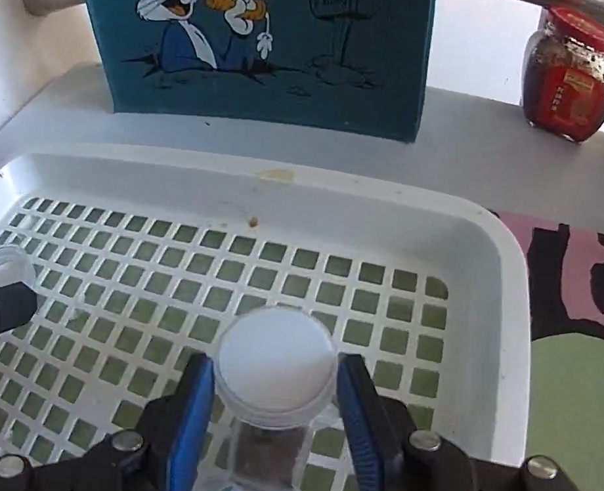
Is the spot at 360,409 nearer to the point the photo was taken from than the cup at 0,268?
Yes
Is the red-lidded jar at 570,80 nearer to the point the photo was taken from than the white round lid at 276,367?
No
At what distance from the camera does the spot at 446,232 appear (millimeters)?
Maybe 173 mm.
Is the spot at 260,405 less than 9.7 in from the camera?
Yes
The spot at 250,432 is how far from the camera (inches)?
It's about 4.7 in away.
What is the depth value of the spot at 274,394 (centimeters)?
About 11.0 cm from the camera.
